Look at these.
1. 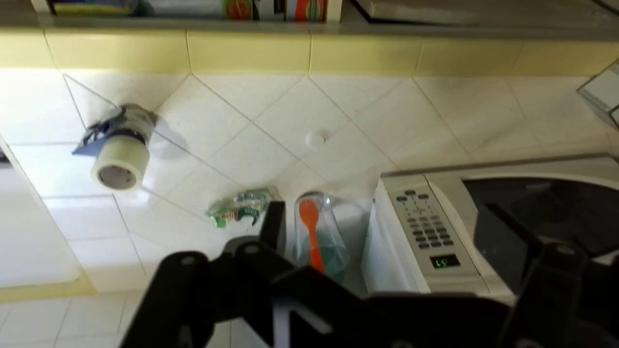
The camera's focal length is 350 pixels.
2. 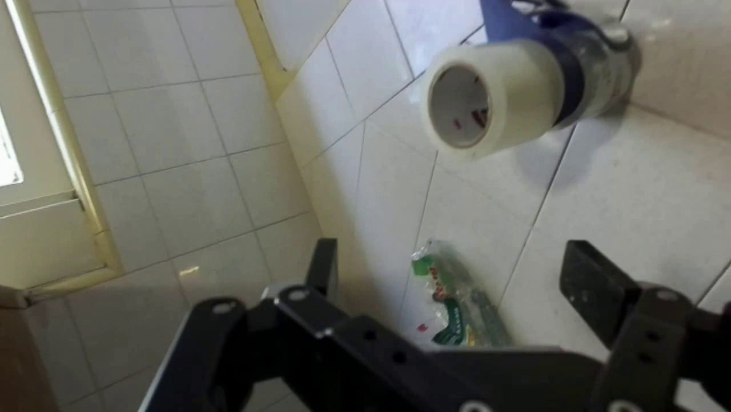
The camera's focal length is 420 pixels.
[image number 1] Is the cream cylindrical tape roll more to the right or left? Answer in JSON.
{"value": "left"}
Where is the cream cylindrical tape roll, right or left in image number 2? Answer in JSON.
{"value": "right"}
